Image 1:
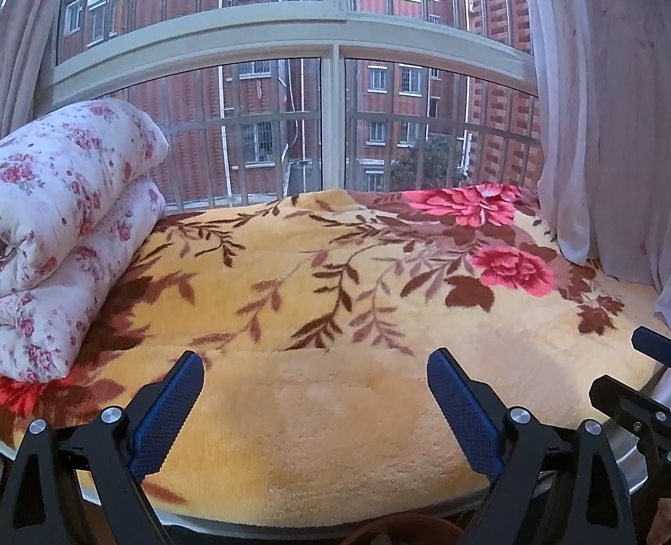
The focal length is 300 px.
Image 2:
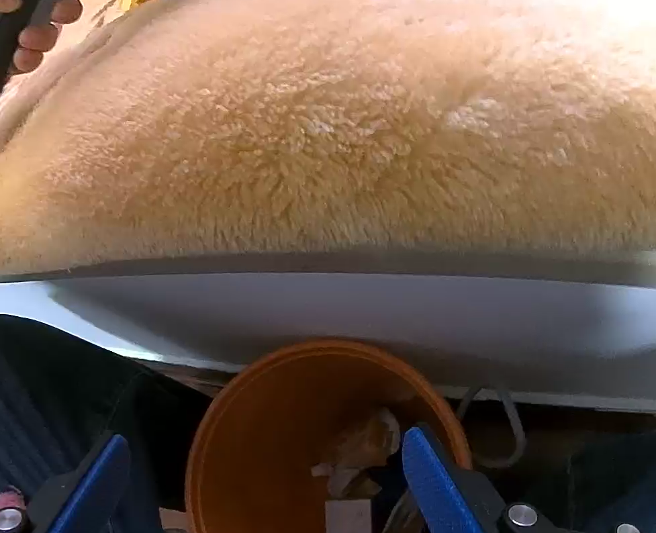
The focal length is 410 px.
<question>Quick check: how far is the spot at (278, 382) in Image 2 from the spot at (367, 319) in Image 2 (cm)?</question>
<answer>12.4 cm</answer>
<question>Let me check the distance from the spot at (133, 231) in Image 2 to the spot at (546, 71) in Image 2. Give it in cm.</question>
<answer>14.4 cm</answer>
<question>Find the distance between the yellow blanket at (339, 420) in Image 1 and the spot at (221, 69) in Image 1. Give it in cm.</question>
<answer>85.3 cm</answer>
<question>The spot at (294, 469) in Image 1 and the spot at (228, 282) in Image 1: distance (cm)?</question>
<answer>30.5 cm</answer>
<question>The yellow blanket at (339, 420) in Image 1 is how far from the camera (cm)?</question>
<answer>24.8 cm</answer>
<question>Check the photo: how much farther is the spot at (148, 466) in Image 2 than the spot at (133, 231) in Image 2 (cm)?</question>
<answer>15.3 cm</answer>
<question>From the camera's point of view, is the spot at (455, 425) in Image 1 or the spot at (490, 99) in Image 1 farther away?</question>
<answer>the spot at (490, 99) in Image 1</answer>
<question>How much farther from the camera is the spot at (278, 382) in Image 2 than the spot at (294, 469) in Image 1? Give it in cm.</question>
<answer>15.1 cm</answer>
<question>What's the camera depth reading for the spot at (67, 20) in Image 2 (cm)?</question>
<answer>16.6 cm</answer>
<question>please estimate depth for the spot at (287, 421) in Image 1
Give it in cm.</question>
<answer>24.4 cm</answer>
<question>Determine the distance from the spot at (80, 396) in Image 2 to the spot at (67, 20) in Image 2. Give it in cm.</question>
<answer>28.5 cm</answer>
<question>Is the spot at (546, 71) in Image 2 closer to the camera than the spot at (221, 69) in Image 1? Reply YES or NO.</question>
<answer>YES</answer>
